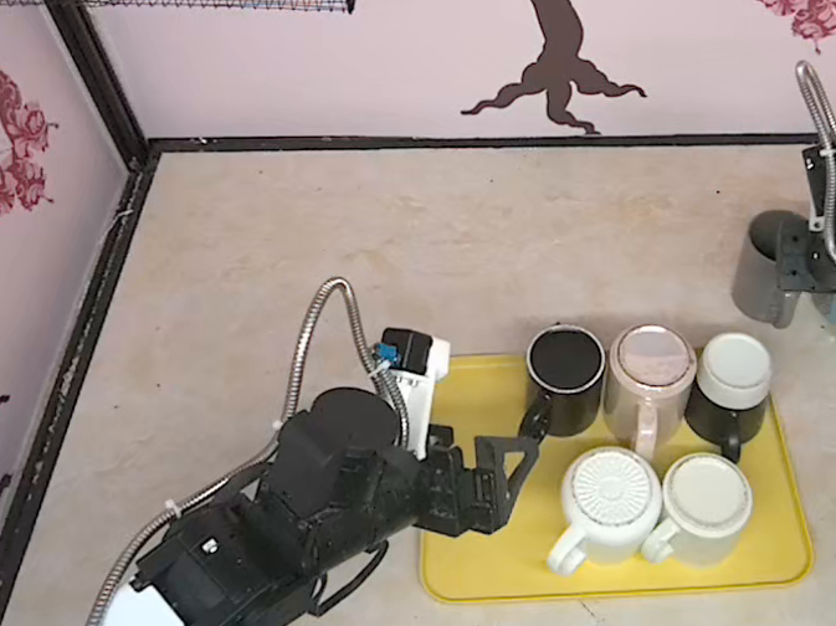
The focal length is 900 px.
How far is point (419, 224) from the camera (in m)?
1.149
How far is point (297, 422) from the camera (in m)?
0.546
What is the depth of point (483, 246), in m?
1.125
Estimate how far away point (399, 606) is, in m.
0.849
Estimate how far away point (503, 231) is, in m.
1.144
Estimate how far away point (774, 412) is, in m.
0.966
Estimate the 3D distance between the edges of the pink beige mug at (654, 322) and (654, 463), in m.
0.138
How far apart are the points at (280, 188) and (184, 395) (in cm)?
31.5
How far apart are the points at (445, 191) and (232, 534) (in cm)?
68.8
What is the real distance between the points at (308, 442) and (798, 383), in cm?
63.4
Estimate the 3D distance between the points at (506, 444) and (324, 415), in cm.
16.0
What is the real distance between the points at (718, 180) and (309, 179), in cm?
54.4
